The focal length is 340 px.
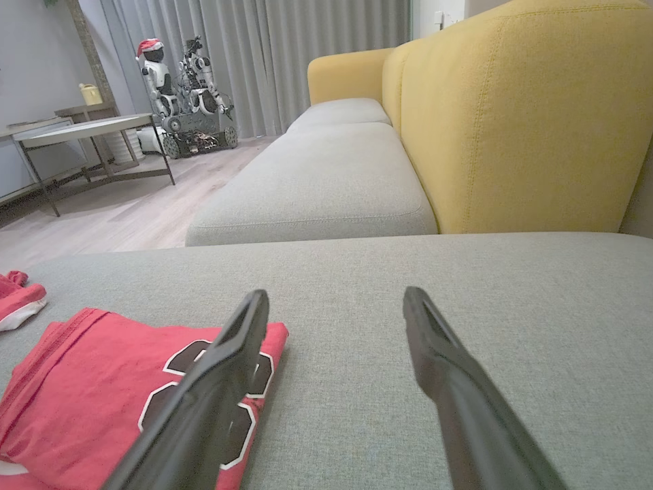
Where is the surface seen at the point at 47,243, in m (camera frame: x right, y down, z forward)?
(-1.413, -0.006, 1.684)

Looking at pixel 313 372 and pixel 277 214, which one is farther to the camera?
pixel 277 214

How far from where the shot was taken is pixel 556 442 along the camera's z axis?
20.7 cm

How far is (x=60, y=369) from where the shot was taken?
0.836 ft

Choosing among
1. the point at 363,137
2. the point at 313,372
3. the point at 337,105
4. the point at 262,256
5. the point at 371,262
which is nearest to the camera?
the point at 313,372

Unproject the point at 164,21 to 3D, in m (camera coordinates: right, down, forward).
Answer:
(-1.620, -2.232, 3.478)

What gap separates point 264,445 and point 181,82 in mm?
3871

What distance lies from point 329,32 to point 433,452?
3.872 m

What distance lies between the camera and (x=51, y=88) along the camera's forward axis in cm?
280.7

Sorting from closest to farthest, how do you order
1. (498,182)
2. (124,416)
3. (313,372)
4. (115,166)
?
(124,416)
(313,372)
(498,182)
(115,166)

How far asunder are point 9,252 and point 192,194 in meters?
0.958

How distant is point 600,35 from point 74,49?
156.39 inches

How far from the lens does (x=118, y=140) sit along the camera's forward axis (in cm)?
302.5

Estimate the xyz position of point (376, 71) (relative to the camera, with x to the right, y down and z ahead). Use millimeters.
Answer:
(384, -1322, 2659)

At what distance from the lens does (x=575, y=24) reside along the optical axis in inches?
18.84

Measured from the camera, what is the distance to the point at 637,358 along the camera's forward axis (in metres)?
0.256

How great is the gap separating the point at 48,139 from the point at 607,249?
98.26 inches

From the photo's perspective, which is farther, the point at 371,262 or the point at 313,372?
the point at 371,262

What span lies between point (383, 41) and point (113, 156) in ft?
9.019

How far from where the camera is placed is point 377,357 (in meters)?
0.283

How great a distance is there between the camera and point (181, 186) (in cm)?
234.2

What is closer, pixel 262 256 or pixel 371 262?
pixel 371 262

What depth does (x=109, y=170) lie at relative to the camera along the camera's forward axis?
2.729m
